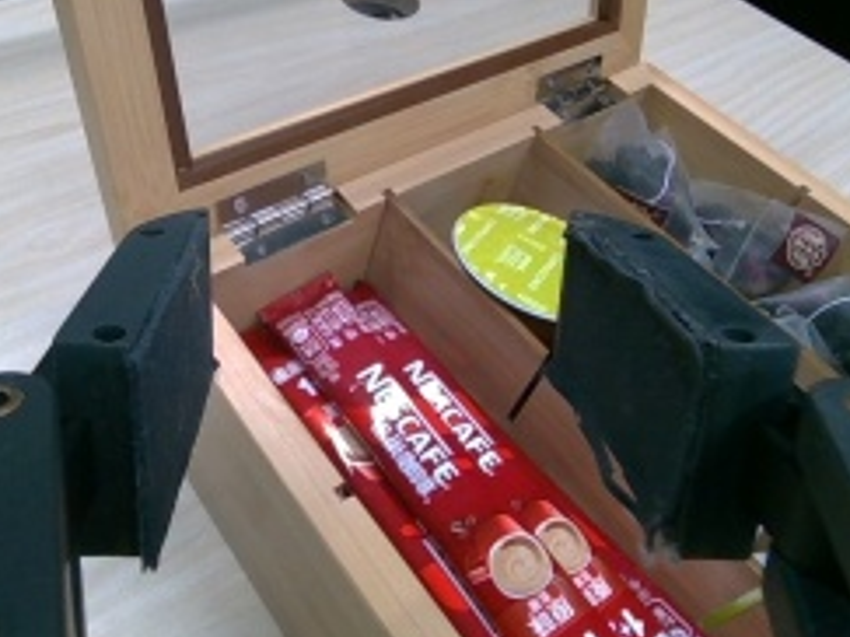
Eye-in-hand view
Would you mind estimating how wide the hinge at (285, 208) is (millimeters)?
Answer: 18 millimeters
